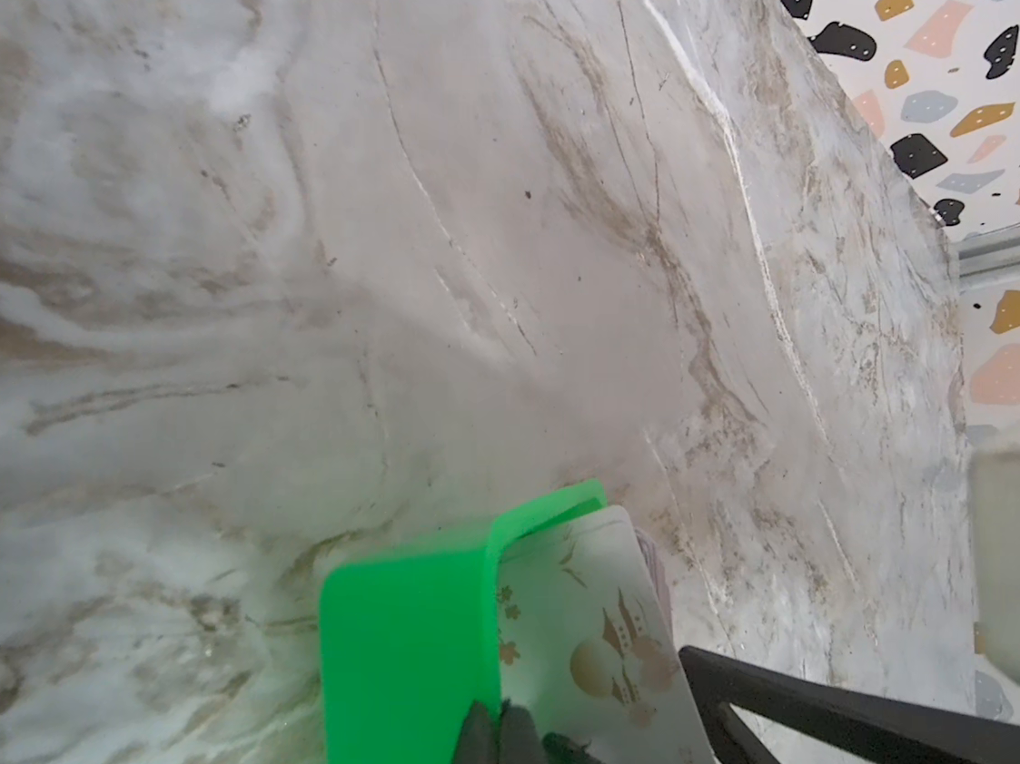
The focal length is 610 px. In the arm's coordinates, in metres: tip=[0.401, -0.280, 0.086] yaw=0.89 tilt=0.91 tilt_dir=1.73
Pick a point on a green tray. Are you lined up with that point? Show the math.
Green tray: pixel (424, 675)
Where the gripper would land if lowered straight down: (410, 721)
Gap right in the image: about 0.000 m
Gap up in the image: about 0.008 m
Image right, in the arm's axes = (cos(yaw), sin(yaw)) = (cos(0.89), sin(0.89)) = (0.629, 0.777)
Image up, in the arm's axes = (-sin(yaw), cos(yaw)) = (-0.777, 0.629)
Move = gap right * image right + gap up * image up = 0.000 * (0.629, 0.777) + 0.008 * (-0.777, 0.629) = (-0.006, 0.005) m
Target = tip + move = (0.401, -0.280) + (-0.006, 0.005) = (0.395, -0.275) m
Length of the move = sqrt((-0.006)^2 + 0.005^2) = 0.008 m
Lined up (within 0.02 m)? 0.008 < 0.02, so yes
